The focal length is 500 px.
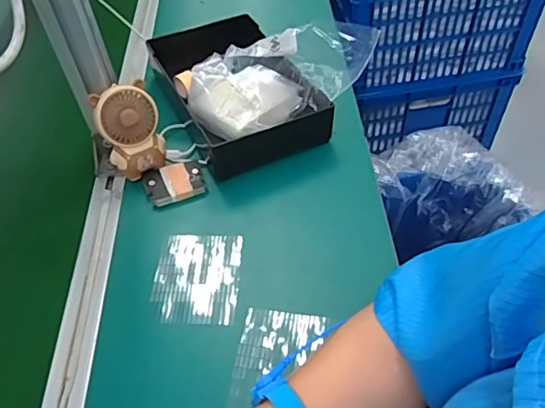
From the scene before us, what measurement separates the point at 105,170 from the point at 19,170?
0.159 m

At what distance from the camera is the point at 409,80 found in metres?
1.223

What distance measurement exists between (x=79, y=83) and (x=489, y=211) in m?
0.599

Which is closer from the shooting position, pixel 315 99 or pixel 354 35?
pixel 315 99

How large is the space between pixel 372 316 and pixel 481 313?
4.93 inches

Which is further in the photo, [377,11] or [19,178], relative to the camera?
[377,11]

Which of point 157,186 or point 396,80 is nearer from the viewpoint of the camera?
point 157,186

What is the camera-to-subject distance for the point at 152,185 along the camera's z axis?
0.587 metres

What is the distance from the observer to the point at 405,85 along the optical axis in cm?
122.6

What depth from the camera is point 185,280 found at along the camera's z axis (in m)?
0.516

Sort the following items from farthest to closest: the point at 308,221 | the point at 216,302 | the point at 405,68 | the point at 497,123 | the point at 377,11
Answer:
the point at 497,123 > the point at 405,68 > the point at 377,11 > the point at 308,221 > the point at 216,302

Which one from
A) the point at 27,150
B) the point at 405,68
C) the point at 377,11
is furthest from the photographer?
the point at 405,68

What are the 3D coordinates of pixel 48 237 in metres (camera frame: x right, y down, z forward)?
(-0.315, 0.047, 0.711)

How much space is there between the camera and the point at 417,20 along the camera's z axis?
1111 mm

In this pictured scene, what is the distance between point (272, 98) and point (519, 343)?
0.440 meters

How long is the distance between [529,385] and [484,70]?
116.2 cm

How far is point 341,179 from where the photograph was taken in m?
0.614

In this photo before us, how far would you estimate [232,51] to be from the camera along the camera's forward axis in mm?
633

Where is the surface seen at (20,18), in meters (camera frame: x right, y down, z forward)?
(-0.167, -0.123, 0.336)

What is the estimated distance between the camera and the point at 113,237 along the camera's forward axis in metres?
0.559

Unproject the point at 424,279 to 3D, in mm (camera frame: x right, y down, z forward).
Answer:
(120, 60, 399)

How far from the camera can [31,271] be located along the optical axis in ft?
2.298

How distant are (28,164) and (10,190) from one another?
0.043 meters
